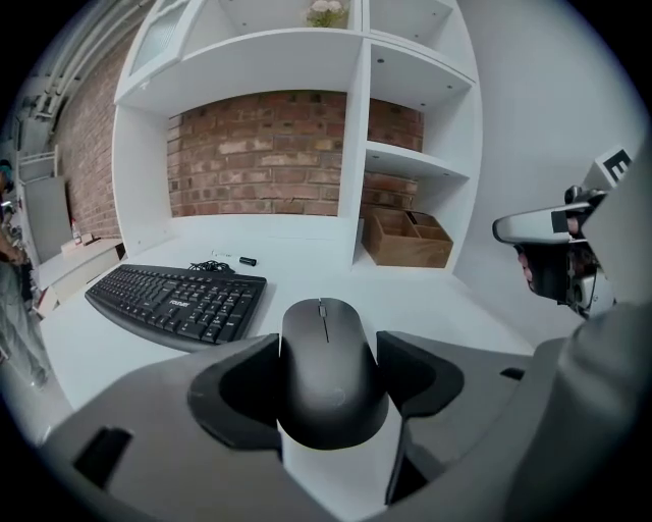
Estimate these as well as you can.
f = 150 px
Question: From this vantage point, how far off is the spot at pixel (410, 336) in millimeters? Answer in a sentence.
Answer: The z-distance from the camera to the spot at pixel (410, 336) is 76 mm.

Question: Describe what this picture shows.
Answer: A gripper is positioned around a dark computer mouse over a white desk with a black keyboard, white shelving and a brick-patterned back panel.

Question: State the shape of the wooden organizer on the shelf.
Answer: It is a box shape with open compartments.

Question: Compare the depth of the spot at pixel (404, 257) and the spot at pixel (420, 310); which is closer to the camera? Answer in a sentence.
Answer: Of the two, the spot at pixel (404, 257) and the spot at pixel (420, 310), the one nearest the camera is the spot at pixel (420, 310).

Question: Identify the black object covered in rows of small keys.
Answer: It is a computer keyboard.

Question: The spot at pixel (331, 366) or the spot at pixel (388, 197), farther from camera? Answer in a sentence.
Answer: Given the spot at pixel (331, 366) and the spot at pixel (388, 197), the farther one from the lens is the spot at pixel (388, 197).

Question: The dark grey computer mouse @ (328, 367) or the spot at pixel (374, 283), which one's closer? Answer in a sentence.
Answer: The nearer to the camera, of the spot at pixel (374, 283) and the dark grey computer mouse @ (328, 367), is the dark grey computer mouse @ (328, 367).

